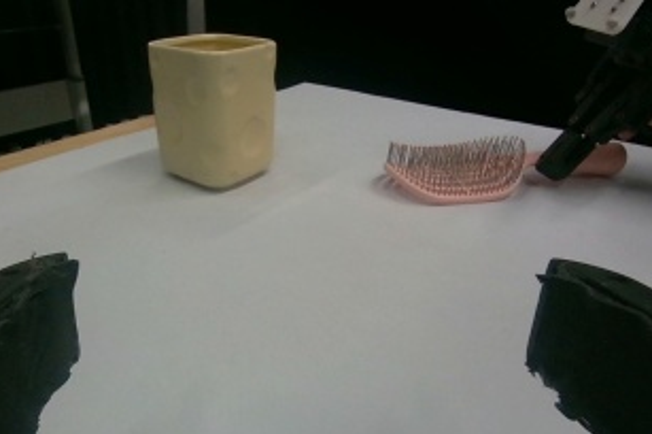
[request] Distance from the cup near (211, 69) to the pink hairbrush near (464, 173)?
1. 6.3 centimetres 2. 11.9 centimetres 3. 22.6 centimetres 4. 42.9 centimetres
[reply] 3. 22.6 centimetres
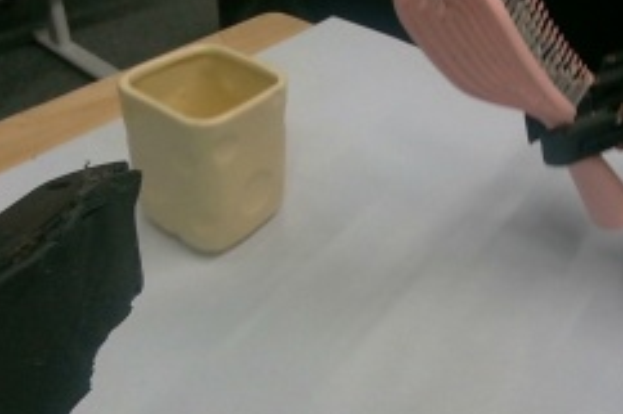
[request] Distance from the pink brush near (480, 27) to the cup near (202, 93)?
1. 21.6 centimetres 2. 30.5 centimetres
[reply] 1. 21.6 centimetres
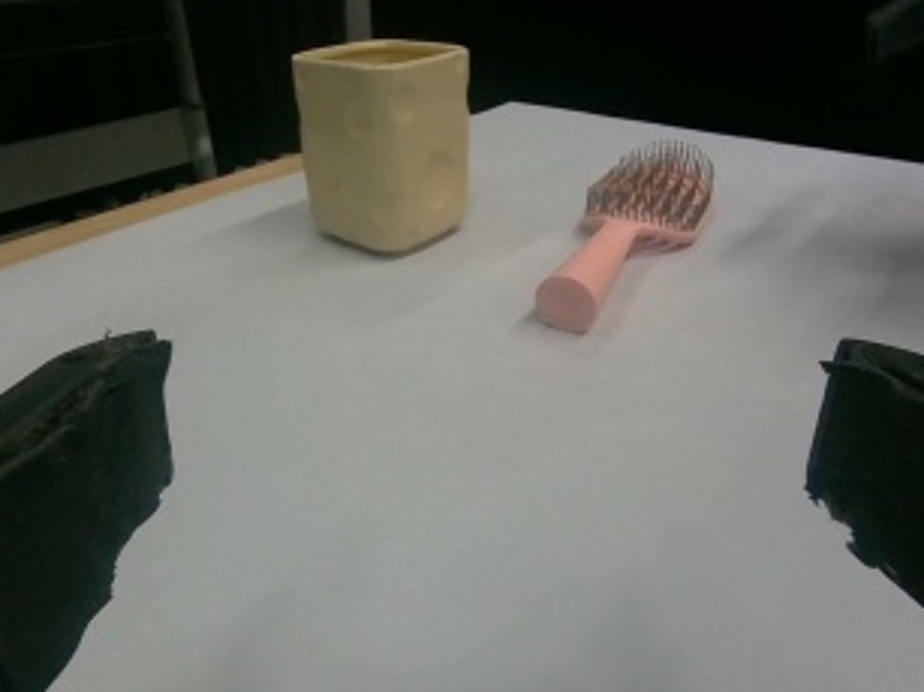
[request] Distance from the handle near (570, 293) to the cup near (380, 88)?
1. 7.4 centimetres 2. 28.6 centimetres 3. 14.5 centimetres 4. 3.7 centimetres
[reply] 3. 14.5 centimetres
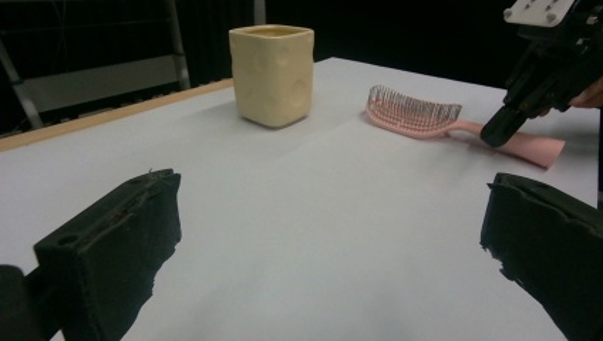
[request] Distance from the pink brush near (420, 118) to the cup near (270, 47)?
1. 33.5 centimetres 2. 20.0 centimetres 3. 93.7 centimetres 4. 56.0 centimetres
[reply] 2. 20.0 centimetres
